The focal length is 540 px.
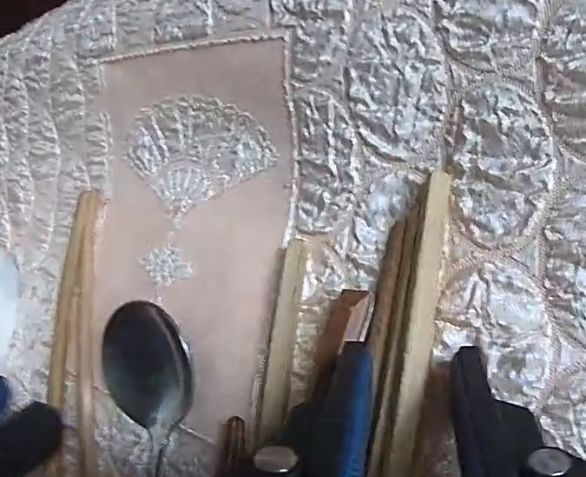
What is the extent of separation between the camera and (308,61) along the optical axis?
15.7cm

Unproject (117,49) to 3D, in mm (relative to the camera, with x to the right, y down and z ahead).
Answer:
(-77, -77, 208)

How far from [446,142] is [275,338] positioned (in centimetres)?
7.3

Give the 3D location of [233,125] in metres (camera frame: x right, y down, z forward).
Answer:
(-0.021, -0.038, 0.181)

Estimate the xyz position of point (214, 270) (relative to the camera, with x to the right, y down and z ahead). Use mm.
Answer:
(-26, 10, 173)

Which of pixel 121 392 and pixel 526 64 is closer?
pixel 526 64

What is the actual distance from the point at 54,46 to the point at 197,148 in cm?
11.4

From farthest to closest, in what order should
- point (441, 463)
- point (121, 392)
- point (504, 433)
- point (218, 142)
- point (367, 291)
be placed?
point (218, 142) → point (121, 392) → point (367, 291) → point (441, 463) → point (504, 433)

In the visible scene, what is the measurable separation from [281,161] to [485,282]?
0.249 feet

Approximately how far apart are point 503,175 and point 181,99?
0.397 ft

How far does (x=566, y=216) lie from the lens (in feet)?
0.388

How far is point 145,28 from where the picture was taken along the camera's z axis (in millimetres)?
197

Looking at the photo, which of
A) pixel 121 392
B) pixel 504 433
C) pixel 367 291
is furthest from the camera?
pixel 121 392

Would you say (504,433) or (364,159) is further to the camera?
(364,159)

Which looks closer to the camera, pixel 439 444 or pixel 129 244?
pixel 439 444

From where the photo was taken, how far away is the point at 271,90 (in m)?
0.169

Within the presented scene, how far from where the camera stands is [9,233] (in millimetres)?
269

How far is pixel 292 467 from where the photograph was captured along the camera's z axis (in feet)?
0.264

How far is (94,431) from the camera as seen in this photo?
175 millimetres

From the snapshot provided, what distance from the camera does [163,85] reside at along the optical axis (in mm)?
197

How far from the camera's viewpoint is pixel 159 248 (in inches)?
7.51

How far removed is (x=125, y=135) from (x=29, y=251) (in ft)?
0.289

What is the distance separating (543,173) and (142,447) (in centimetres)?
14.7
